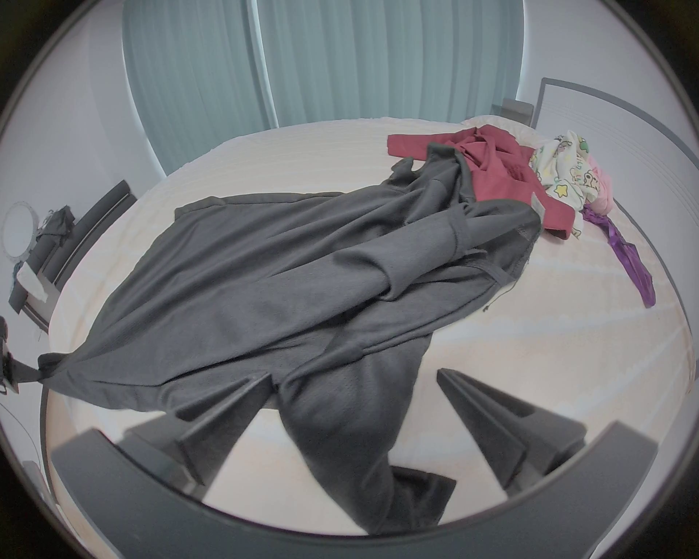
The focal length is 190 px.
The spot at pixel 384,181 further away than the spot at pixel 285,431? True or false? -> True.
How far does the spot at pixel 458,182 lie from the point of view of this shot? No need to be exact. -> 20 centimeters.
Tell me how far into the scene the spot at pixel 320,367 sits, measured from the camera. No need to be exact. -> 10 centimeters.
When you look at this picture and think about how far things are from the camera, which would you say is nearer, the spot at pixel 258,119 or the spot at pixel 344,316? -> The spot at pixel 344,316.
